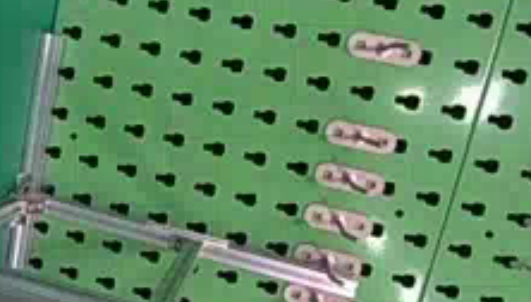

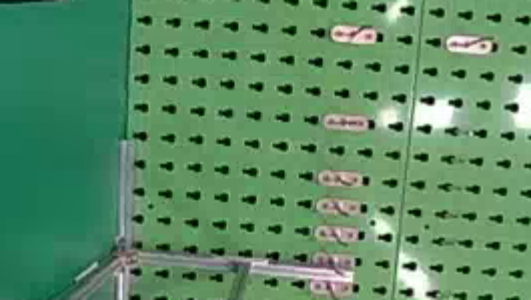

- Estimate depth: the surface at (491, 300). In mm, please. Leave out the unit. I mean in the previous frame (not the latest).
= 644
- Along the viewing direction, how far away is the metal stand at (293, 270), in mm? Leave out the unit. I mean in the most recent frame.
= 754
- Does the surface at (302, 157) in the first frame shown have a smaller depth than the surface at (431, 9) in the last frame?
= yes
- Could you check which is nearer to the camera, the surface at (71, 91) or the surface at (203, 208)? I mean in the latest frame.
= surface at (71, 91)
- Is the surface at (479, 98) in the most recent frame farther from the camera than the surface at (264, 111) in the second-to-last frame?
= yes
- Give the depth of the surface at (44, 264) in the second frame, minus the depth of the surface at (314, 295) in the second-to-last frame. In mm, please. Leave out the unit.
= -89
